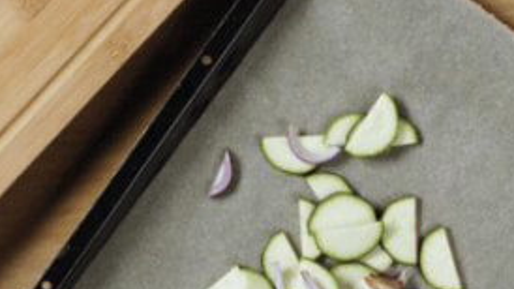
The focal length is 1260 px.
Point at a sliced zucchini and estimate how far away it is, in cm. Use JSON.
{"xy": [349, 241], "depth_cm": 77.5}
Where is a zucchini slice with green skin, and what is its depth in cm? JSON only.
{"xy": [402, 229], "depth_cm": 77.7}
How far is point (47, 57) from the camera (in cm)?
75.3
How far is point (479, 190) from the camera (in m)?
0.78
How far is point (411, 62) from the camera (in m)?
0.77
